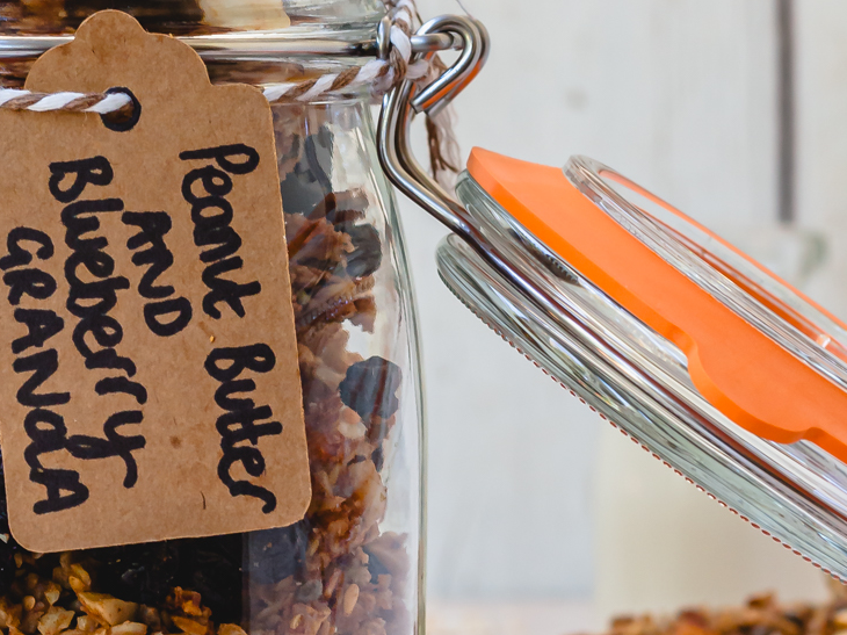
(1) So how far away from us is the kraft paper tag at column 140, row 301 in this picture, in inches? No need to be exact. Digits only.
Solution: 18
